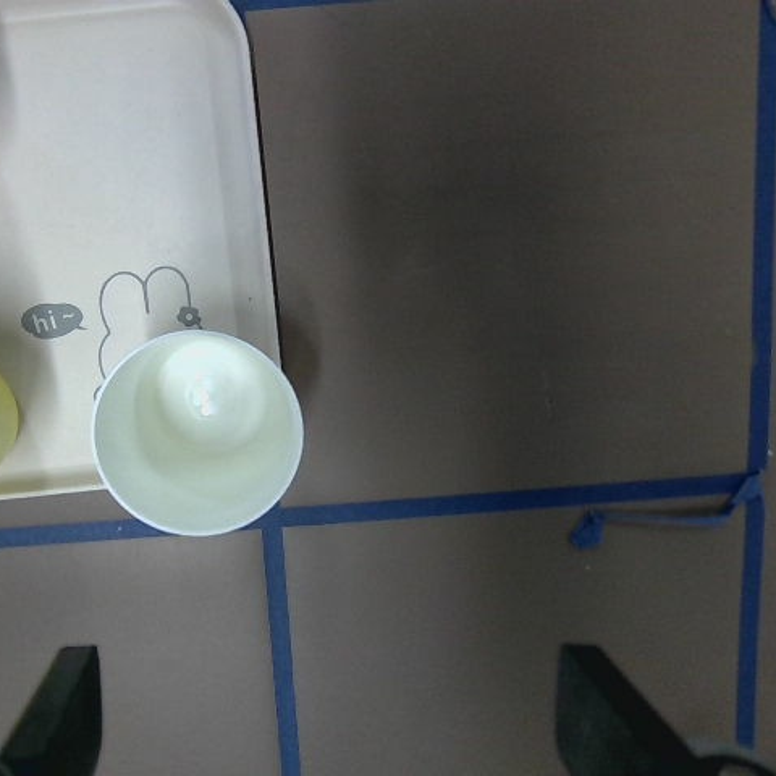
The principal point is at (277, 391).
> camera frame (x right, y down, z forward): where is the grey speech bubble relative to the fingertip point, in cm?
[-11.8, -8.9, 18.8]
